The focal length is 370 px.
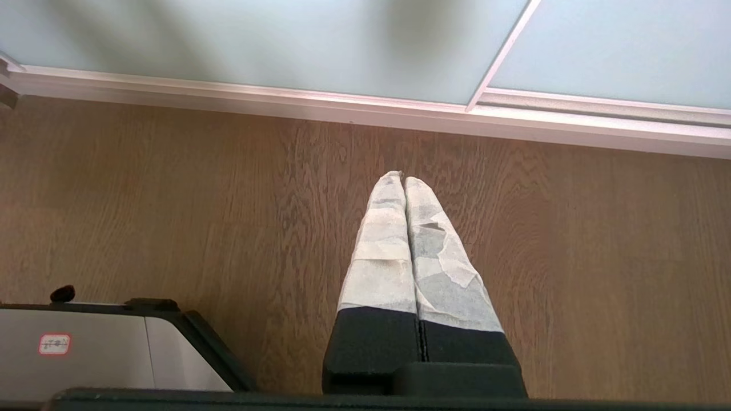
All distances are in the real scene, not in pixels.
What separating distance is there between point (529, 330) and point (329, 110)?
547 millimetres

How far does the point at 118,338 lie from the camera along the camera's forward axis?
40.2 centimetres

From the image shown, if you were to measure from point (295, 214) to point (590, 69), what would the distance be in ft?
1.725

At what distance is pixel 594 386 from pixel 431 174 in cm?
48.1

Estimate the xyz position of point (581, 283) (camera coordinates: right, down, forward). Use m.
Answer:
(0.396, 0.143, 0.684)

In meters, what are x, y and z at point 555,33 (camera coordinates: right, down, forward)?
(0.234, -0.217, 0.458)

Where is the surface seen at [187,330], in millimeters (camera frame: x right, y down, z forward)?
(-207, 141, 414)

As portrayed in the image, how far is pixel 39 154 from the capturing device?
69.1 cm

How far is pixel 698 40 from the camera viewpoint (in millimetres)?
449

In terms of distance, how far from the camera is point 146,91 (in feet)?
2.216

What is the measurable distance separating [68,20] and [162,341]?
46.7cm

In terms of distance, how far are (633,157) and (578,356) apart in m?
0.405

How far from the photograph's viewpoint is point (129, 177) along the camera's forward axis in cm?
68.9

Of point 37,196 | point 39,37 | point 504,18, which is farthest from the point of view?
point 37,196

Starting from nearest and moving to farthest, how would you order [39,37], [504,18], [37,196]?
[504,18] → [39,37] → [37,196]

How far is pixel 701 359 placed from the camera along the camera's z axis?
67.4 centimetres

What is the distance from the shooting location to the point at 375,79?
0.592m

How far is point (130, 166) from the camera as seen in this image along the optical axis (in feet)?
2.275

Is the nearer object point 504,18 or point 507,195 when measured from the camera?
point 504,18

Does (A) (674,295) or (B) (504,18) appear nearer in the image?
(B) (504,18)

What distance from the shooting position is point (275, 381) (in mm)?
627

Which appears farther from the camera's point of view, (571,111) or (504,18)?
(571,111)

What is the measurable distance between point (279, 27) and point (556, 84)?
1.367ft
